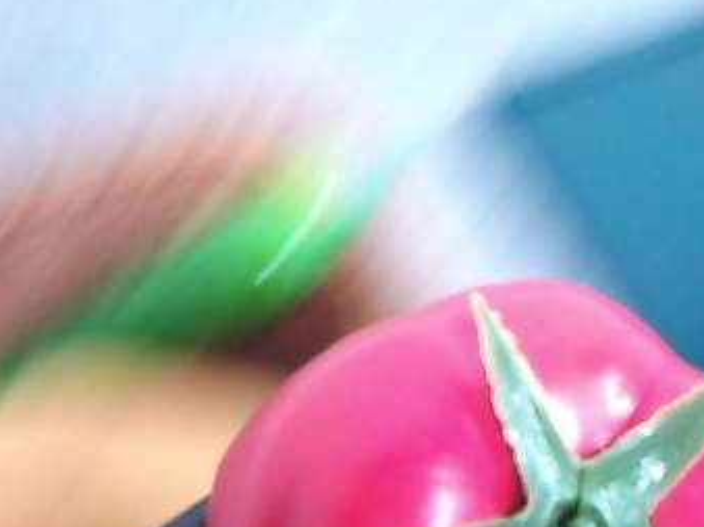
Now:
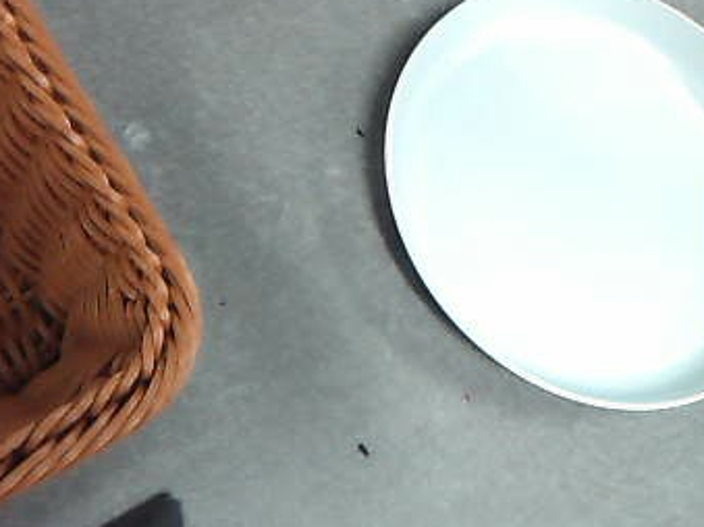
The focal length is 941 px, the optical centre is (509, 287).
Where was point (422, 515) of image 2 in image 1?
out of view
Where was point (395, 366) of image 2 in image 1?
out of view
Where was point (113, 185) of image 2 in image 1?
out of view
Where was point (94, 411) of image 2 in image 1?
out of view
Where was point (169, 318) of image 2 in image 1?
out of view
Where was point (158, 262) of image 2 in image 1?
out of view
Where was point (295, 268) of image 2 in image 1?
out of view
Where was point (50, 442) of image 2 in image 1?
out of view
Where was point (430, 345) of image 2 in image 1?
out of view
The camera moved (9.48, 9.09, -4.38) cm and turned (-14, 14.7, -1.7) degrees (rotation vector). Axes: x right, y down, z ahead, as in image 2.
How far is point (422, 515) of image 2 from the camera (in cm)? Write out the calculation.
Match in image 1: out of view, so can't triangulate
Estimated depth ~ 33.0 cm
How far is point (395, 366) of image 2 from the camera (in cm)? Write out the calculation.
Match in image 1: out of view, so can't triangulate
Estimated depth ~ 34.3 cm
